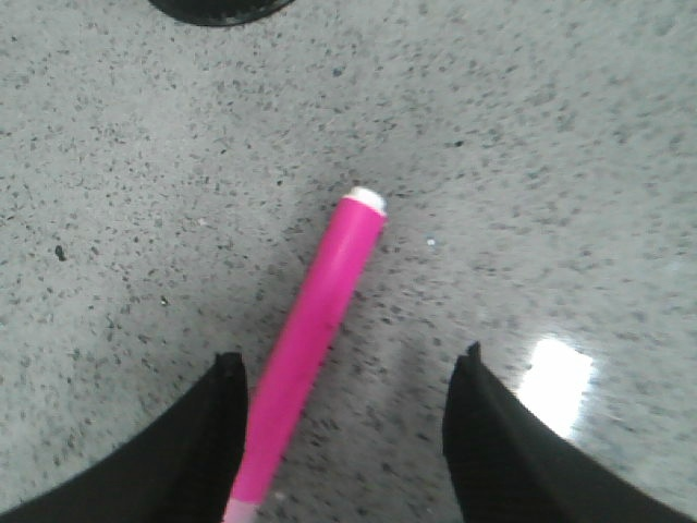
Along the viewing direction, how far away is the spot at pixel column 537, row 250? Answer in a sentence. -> Measured from the camera, the spot at pixel column 537, row 250 is 0.171 m away.
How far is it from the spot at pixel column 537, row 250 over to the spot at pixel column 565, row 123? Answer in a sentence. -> The segment joining the spot at pixel column 537, row 250 and the spot at pixel column 565, row 123 has a length of 0.044 m.
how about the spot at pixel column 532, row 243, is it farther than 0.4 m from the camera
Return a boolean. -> false
